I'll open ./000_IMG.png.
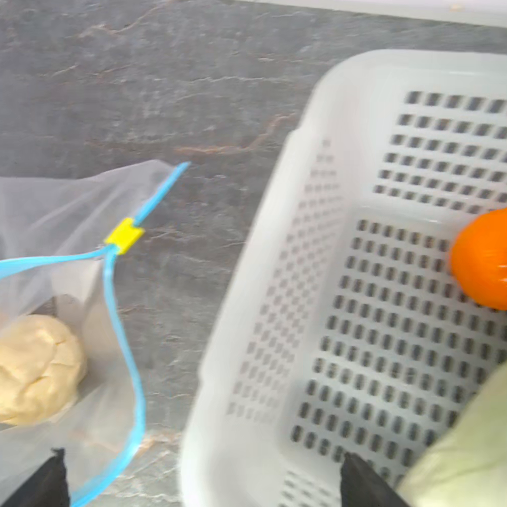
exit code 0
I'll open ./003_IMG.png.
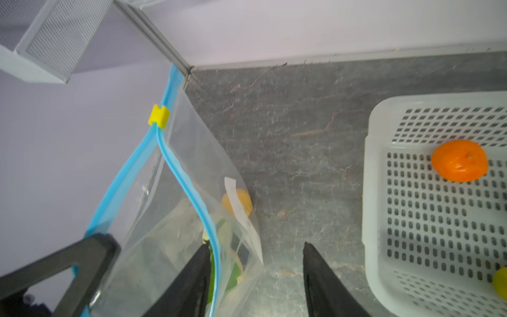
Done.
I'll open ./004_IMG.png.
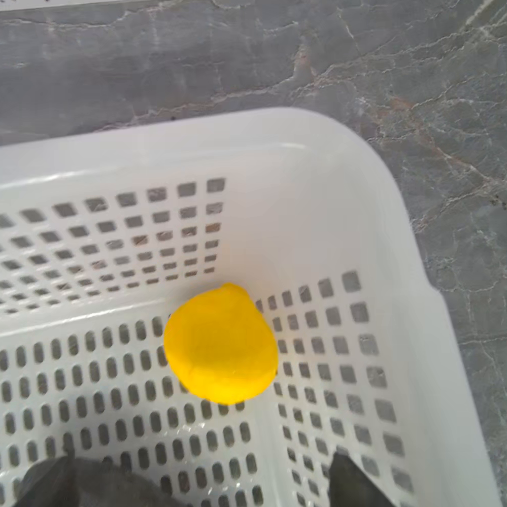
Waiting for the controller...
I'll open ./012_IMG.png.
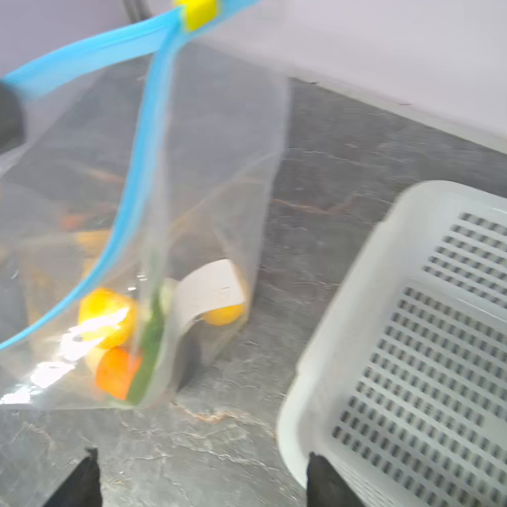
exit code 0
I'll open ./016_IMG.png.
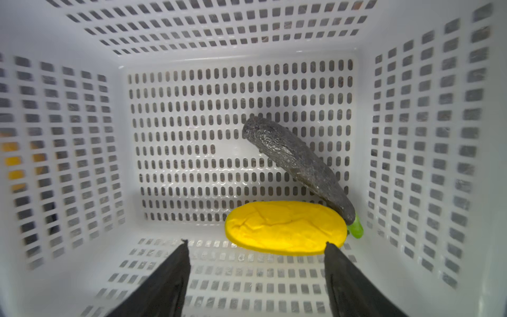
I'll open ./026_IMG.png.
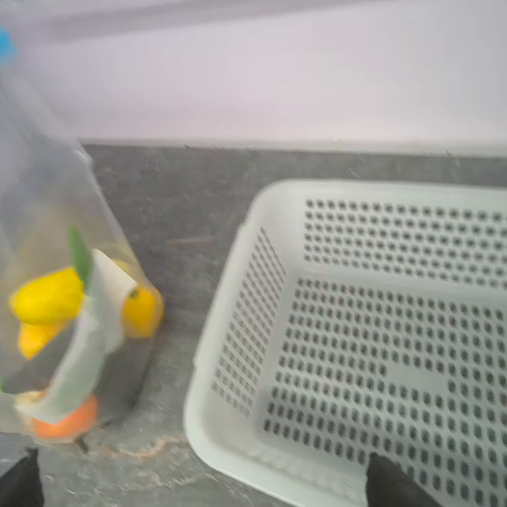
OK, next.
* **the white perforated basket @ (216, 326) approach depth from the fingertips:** 0.187m.
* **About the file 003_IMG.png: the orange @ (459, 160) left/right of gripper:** Right.
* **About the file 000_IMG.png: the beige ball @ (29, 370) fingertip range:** 0.195m.
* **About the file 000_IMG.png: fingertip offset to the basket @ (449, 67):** Right 0.138m, up 0.101m, forward 0.153m.
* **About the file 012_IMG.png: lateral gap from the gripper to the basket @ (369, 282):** Right 0.138m.
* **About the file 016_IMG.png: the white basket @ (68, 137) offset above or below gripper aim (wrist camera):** Up 0.023m.
